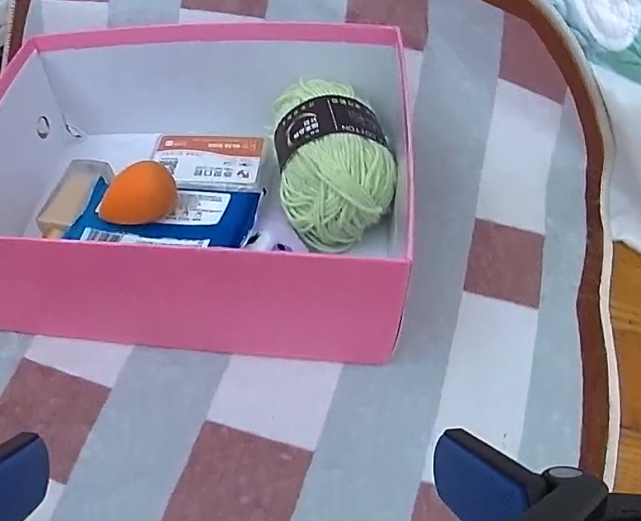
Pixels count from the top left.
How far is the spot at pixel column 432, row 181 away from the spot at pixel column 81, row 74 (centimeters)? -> 28.8 cm
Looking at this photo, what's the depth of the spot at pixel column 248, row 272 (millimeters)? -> 303 mm
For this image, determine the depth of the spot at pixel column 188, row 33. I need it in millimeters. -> 415 mm
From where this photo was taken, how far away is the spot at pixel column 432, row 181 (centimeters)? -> 46.9 cm
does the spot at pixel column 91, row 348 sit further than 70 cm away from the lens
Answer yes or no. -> no
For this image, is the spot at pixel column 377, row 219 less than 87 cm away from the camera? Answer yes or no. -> yes
